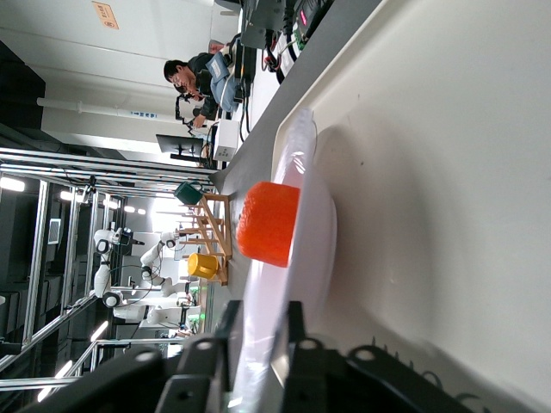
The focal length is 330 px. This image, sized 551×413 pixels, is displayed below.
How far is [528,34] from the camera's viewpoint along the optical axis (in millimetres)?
104

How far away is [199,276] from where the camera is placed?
3.119ft

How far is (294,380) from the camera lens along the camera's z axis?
91 millimetres

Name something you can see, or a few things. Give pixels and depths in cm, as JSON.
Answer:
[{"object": "tray", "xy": [456, 164], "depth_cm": 12.7}, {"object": "orange", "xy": [268, 221], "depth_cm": 22.3}]

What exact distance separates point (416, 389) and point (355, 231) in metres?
0.11

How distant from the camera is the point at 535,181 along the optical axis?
9.6 cm

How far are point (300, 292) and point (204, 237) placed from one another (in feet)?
3.11

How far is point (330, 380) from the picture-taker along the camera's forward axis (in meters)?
0.11

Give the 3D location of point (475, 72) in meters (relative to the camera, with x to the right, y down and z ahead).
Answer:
(0.073, -0.050, 0.123)

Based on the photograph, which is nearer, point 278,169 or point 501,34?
point 501,34

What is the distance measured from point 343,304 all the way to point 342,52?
0.17 meters

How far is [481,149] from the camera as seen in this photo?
4.59 inches

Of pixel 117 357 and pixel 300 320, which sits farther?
pixel 300 320

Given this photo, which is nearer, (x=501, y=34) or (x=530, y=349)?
(x=530, y=349)

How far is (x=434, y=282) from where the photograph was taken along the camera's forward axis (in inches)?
5.18

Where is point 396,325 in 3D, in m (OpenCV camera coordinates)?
(0.054, 0.054, 0.152)

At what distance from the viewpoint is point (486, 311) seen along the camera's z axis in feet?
0.35

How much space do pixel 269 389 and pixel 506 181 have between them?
356mm
